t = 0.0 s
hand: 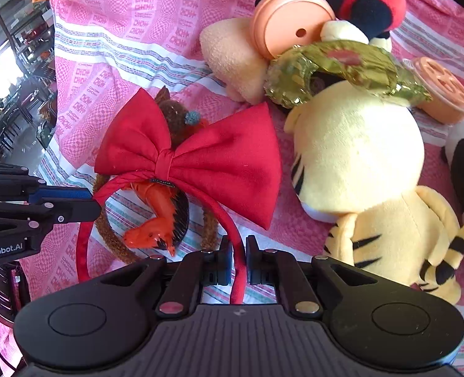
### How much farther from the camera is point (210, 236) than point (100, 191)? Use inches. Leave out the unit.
1

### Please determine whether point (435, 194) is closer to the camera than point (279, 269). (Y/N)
N.

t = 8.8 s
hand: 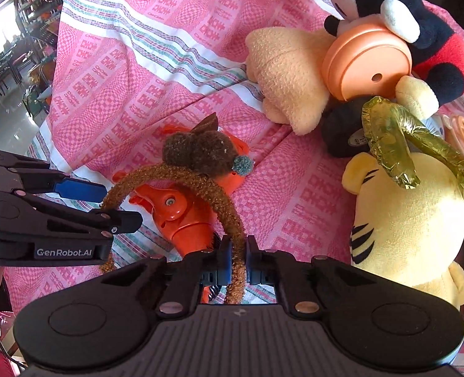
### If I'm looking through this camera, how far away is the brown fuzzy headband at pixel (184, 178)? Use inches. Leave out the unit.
6

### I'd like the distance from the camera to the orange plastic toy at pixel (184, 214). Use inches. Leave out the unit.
6

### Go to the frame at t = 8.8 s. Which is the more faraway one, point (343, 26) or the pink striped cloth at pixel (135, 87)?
pink striped cloth at pixel (135, 87)

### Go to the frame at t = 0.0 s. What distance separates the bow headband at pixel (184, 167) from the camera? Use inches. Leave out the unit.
6

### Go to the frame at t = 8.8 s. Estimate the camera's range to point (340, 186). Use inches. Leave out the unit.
8

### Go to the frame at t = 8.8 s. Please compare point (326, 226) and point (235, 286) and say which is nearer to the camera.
point (235, 286)

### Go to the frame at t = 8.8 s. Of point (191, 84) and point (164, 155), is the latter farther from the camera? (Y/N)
N.

